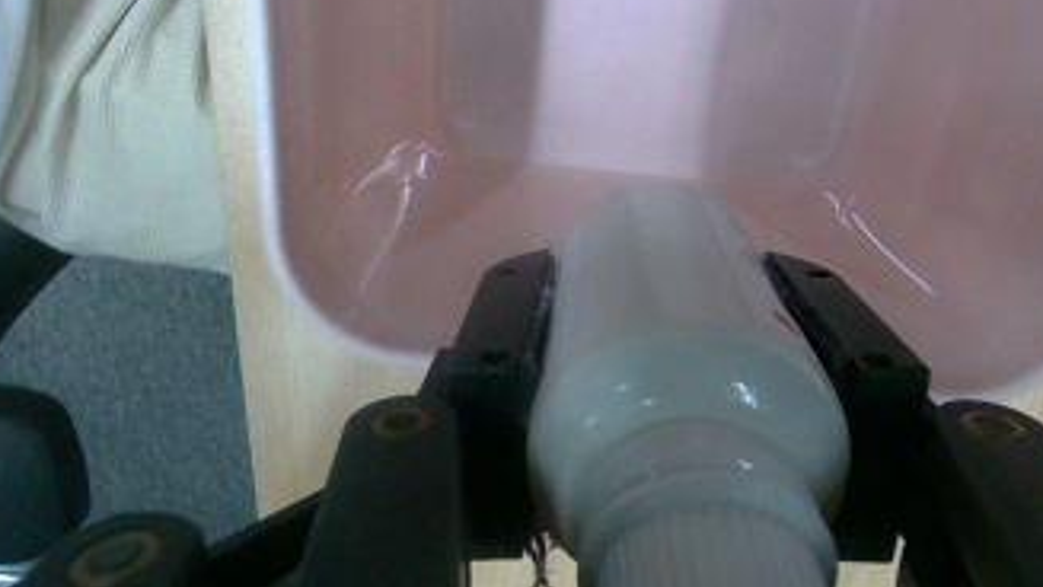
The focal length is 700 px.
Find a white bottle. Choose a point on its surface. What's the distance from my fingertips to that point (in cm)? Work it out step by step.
Where the fingertips would meet: at (640, 320), depth ≈ 11.2 cm
White bottle: at (687, 451), depth ≈ 6.4 cm
Forward = object depth − fingertip depth = 6.4 − 11.2 = -4.8 cm
Right of the fingertips ≈ 0.0 cm
Down from the fingertips ≈ 0.9 cm
Straight-line distance = √(forward² + right² + down²) = √((-4.8)² + 0.0² + 0.9²) = 4.9 cm
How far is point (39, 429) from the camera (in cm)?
27.7
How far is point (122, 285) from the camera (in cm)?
87.2
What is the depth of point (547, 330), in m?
0.087
